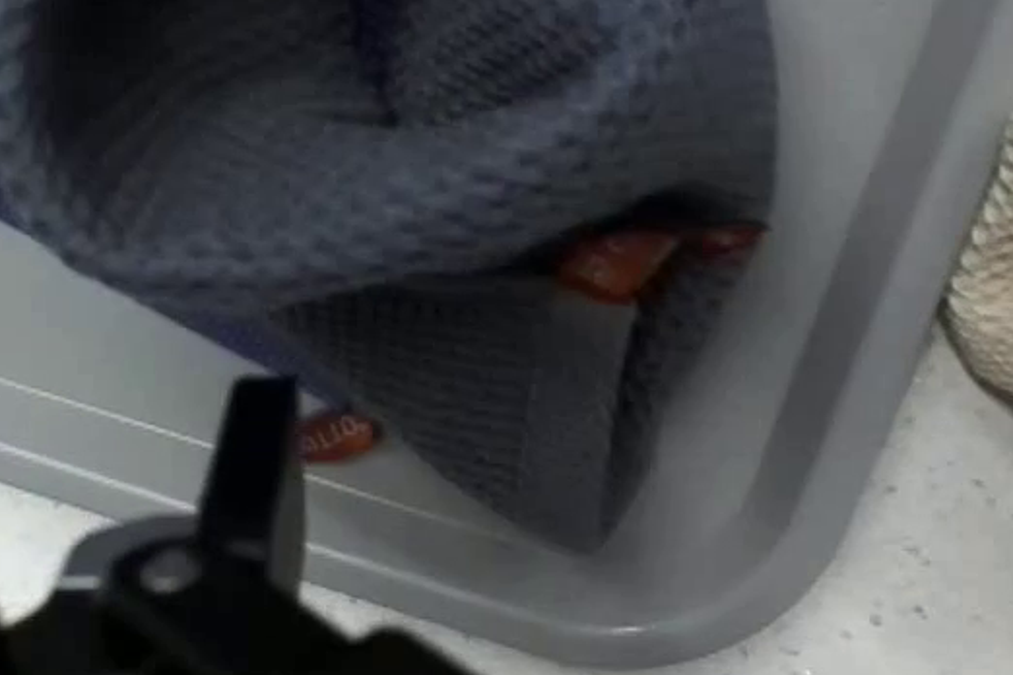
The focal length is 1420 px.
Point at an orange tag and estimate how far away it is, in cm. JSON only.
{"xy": [606, 268], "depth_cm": 25.8}
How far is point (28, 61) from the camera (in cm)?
20.4
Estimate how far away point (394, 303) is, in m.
0.277
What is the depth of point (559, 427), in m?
0.282
